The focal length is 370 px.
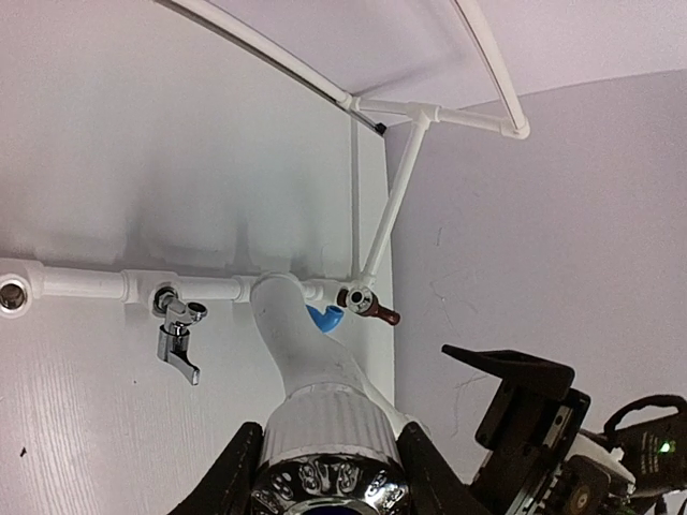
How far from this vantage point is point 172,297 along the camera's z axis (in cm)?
32.4

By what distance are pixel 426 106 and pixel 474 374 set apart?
0.566m

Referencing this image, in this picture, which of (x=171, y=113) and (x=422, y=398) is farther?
(x=422, y=398)

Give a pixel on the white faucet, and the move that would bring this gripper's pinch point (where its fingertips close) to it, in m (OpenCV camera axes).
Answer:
[307,354], offset (-0.009, -0.017, 0.025)

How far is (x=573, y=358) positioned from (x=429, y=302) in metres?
0.349

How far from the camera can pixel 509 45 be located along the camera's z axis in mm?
551

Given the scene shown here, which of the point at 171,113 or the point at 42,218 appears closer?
the point at 42,218

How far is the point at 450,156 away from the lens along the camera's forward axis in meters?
0.816

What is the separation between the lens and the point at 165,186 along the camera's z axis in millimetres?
396

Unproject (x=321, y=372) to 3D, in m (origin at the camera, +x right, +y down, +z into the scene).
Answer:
(-0.004, 0.038, 0.109)

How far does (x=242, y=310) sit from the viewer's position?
1.554ft

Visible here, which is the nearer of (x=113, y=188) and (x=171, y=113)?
(x=113, y=188)

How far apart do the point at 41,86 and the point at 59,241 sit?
0.165 meters

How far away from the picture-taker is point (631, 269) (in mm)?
560

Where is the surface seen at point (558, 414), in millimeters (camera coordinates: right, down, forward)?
(144, 105, 189)

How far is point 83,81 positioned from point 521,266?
806 mm

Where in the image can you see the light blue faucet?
(325,318)

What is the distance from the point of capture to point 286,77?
597mm

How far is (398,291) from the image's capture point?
2.817ft
